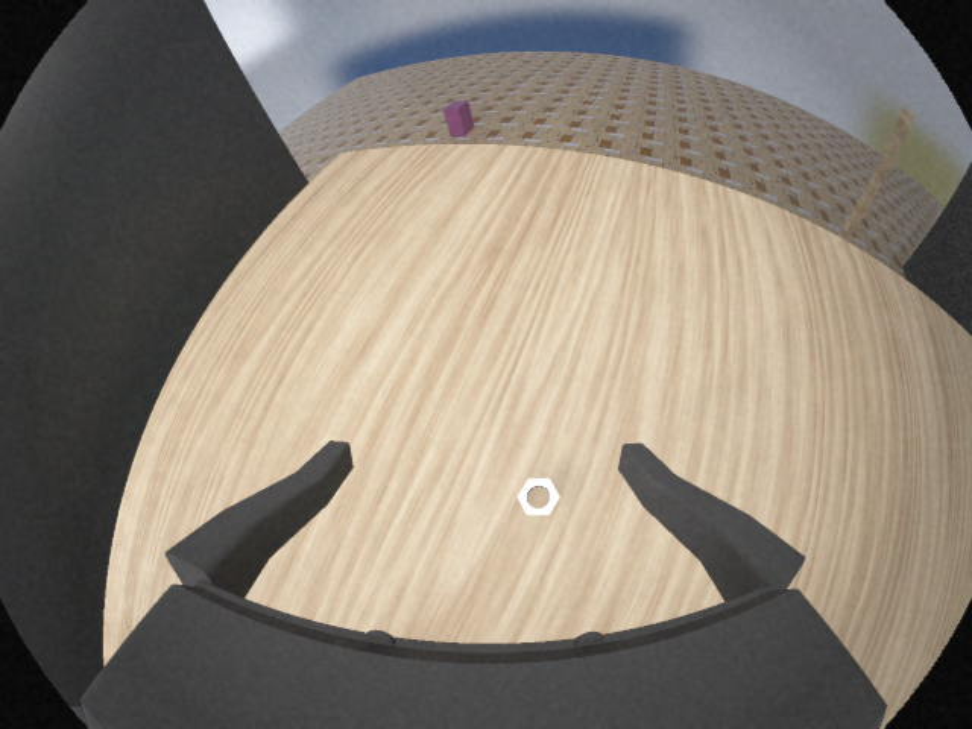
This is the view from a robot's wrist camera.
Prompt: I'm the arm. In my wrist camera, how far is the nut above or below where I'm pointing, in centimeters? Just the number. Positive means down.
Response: 1.8

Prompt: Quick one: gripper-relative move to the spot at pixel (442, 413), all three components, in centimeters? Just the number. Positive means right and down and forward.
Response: [-2.3, -0.1, 4.9]

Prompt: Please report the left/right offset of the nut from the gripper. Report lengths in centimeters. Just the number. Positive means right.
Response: 2.3

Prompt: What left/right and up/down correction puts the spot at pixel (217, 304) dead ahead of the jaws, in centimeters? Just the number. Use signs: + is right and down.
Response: [-28.3, -6.5]

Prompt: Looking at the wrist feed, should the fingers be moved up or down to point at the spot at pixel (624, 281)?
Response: up

